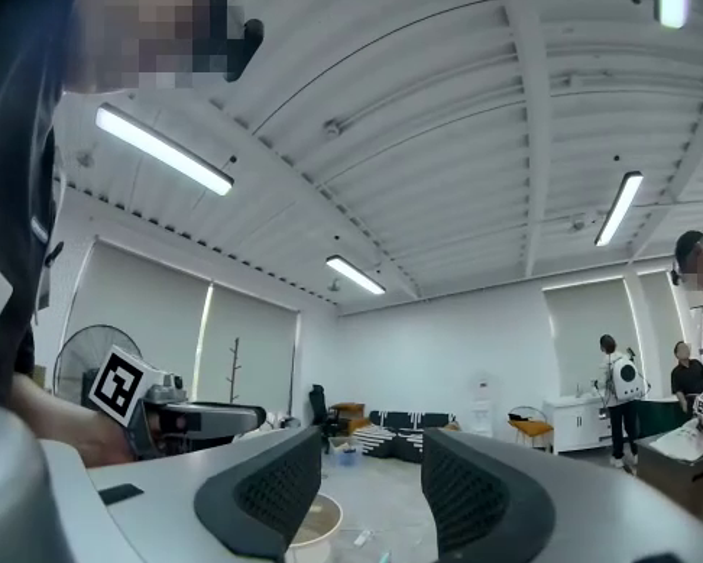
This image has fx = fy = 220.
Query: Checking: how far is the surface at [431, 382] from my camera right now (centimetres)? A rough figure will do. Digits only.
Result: 309
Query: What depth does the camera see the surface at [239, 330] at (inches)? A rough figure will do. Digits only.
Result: 120
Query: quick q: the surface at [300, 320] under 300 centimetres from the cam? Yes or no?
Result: no
